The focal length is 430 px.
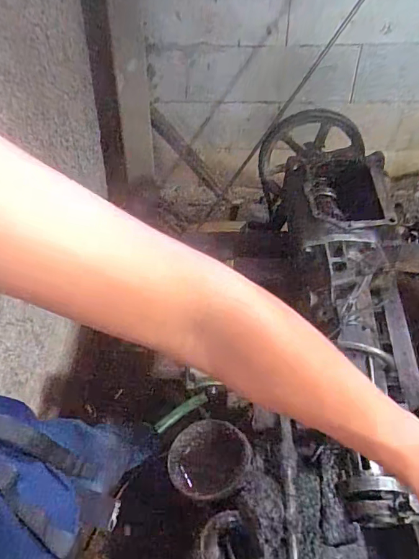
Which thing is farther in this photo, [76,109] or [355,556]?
[76,109]

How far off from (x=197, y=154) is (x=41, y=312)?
91.9cm

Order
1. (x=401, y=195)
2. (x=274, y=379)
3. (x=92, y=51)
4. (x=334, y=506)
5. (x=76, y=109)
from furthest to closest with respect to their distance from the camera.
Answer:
(x=401, y=195)
(x=76, y=109)
(x=92, y=51)
(x=334, y=506)
(x=274, y=379)

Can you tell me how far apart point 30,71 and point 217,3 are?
0.594 m

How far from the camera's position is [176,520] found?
3.267 feet

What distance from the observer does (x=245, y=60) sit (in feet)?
4.823

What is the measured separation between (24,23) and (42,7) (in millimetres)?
84

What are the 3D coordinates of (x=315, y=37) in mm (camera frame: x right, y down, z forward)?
(335, -767, 1391)

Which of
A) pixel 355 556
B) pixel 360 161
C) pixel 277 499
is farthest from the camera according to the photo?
pixel 355 556

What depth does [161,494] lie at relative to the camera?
1.026m

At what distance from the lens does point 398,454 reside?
34.0 centimetres

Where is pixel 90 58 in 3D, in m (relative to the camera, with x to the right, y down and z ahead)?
(-0.335, -0.619, 1.229)

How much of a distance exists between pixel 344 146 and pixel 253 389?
77.9 centimetres

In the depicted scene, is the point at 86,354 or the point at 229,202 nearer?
the point at 86,354

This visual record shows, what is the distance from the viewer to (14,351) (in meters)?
1.099

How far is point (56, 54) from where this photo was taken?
3.840 feet

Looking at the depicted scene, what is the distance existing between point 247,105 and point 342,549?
1357mm

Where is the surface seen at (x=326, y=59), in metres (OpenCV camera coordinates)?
(0.385, -0.720, 1.438)

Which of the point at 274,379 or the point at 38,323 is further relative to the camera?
the point at 38,323

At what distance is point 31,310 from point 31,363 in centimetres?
14.4

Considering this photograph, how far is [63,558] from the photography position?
0.436 metres

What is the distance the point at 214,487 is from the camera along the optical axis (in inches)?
24.26

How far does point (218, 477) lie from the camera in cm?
62.6
